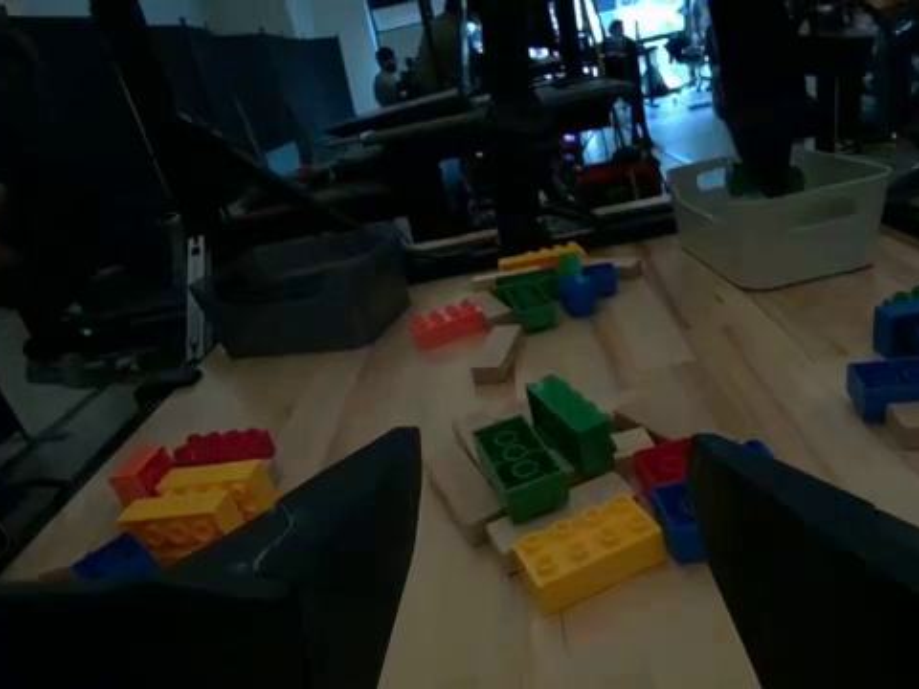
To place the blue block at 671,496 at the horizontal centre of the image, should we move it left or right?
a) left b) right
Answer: a
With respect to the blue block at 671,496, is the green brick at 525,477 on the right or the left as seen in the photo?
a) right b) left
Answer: b
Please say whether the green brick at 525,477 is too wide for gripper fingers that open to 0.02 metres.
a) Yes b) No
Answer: a
